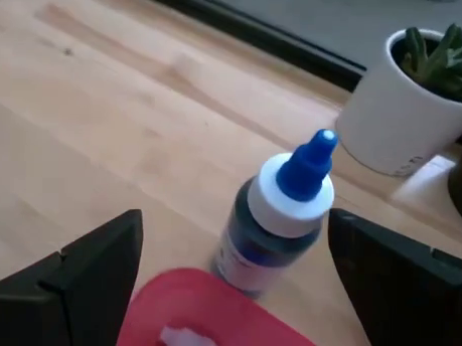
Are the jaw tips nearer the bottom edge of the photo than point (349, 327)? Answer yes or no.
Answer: No
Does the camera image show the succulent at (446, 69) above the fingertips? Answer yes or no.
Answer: Yes
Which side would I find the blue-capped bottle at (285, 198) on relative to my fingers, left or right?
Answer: right
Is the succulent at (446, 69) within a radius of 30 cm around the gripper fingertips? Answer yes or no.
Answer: Yes
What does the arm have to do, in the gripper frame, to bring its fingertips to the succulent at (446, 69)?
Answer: Right by 11.9 cm, up by 4.3 cm and forward by 8.9 cm
